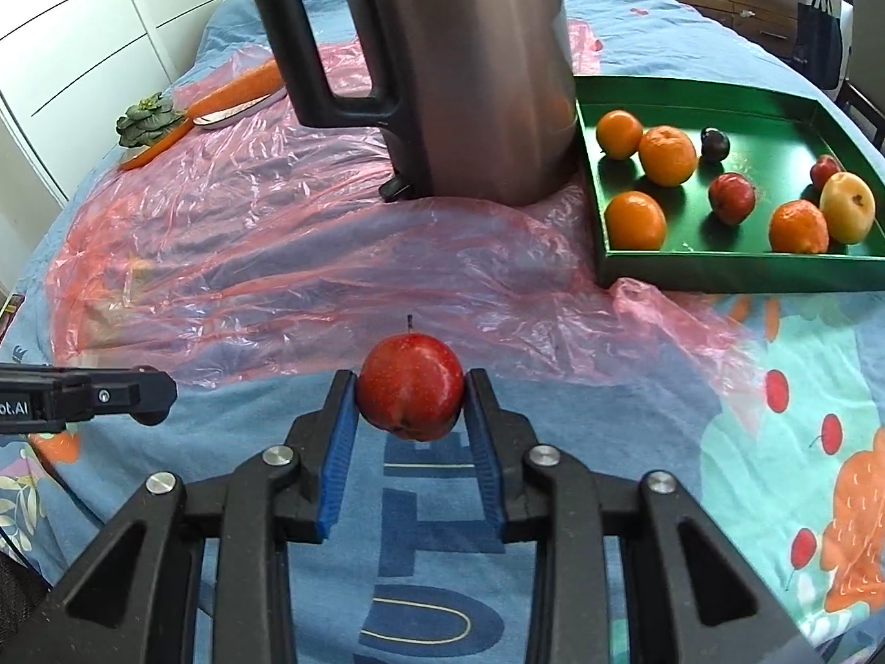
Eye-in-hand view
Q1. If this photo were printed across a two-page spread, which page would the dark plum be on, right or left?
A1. Right.

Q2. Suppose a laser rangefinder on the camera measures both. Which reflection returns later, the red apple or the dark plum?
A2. The dark plum.

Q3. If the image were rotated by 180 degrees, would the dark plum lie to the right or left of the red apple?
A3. Left.

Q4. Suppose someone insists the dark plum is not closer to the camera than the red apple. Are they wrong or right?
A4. Right.

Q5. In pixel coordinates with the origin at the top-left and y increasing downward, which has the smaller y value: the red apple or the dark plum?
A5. The dark plum.

